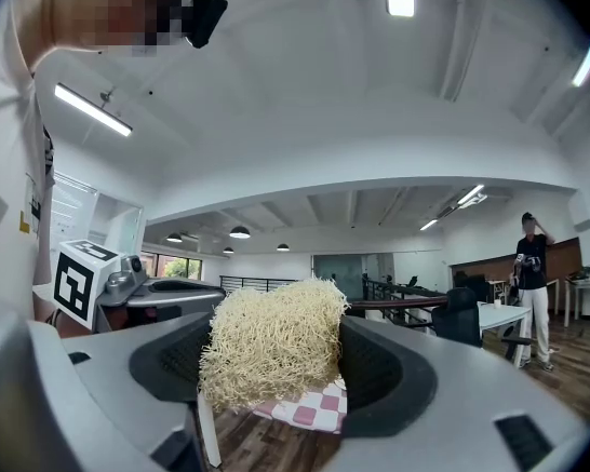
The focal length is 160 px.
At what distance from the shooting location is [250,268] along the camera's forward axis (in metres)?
7.39

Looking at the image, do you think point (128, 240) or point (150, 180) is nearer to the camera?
point (128, 240)

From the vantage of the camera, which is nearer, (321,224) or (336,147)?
(336,147)

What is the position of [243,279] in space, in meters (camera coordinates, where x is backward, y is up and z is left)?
(-7.412, -2.079, 2.441)

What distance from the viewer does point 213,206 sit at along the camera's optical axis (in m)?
2.20

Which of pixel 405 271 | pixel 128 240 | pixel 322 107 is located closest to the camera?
pixel 322 107

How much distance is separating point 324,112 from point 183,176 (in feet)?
8.53

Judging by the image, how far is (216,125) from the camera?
239.7 cm

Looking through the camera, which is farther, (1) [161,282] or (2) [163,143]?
(2) [163,143]

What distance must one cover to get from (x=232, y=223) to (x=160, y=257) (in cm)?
357.6

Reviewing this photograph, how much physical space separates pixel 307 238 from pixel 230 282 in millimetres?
4266

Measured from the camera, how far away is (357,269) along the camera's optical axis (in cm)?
683.5

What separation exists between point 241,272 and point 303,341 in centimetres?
799.5

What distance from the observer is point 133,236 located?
7.617ft

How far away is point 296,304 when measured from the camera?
84 millimetres

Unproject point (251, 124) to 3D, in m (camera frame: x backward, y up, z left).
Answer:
(-2.254, 1.778, 0.659)

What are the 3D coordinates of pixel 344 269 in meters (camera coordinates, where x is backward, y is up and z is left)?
(-6.974, -1.449, -2.156)

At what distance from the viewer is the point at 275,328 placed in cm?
7.1

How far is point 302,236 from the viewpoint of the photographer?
7262 millimetres

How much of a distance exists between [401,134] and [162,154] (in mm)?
4356

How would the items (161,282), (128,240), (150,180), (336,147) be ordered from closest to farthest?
1. (161,282)
2. (336,147)
3. (128,240)
4. (150,180)

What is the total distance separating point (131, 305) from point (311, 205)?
566.7 cm

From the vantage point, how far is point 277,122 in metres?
2.12
